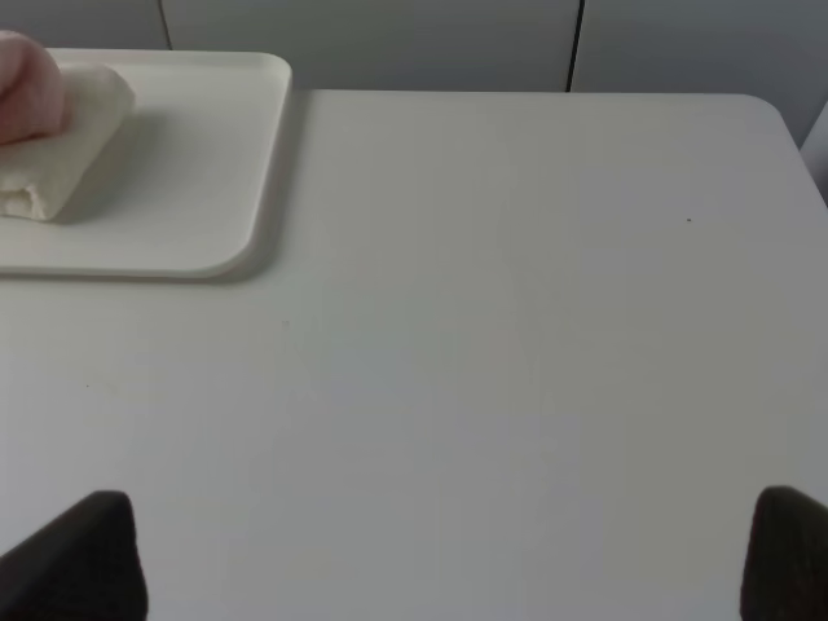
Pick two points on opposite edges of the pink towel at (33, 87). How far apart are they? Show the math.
Actual size ≈ 6.2 cm
Opposite edges: (33, 42), (33, 136)
Size in the image = 136 - 42 = 94 px
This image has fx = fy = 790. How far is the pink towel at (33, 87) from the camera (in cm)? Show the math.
Distance = focal length × actual size / size in the image = 790 × 6.2 / 94 = 52.1 cm
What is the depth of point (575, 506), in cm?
39.8
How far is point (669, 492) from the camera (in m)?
0.405
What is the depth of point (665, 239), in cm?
52.6
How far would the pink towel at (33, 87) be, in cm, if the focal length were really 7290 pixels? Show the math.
Distance = focal length × actual size / size in the image = 7290 × 6.2 / 94 = 480.8 cm
